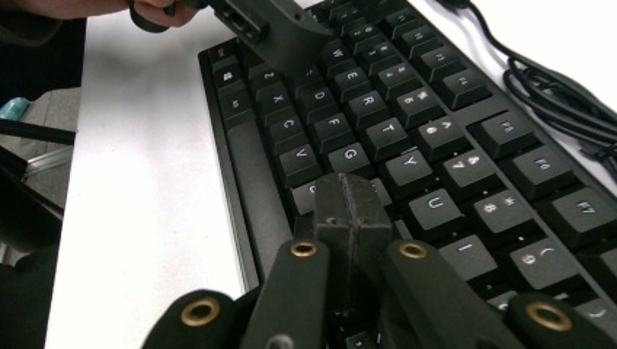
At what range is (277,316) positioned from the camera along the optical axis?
4.8cm

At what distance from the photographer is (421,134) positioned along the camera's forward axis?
0.129 m

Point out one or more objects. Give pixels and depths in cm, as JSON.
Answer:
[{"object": "keyboard", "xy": [406, 109], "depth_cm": 13.7}]

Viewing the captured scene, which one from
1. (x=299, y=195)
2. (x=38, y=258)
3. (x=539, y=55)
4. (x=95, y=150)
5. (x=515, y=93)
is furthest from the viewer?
(x=38, y=258)

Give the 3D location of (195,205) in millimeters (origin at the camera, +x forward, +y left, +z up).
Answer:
(155, 55, -15)

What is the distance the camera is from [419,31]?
16.1 cm

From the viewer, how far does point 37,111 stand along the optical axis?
137.7cm

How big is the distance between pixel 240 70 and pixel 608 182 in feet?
0.586

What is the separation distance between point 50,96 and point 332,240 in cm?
181.9

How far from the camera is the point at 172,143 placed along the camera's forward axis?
7.11 inches

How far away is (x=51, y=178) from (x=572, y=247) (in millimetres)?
1438

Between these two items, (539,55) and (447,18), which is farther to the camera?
(447,18)

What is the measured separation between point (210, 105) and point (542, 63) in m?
0.178

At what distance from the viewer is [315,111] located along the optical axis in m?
0.149

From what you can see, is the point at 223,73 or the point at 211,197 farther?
the point at 223,73

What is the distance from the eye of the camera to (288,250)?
0.065m

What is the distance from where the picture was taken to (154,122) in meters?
0.192

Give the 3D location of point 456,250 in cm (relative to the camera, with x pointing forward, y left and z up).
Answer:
(10.2, -4.8, -2.5)
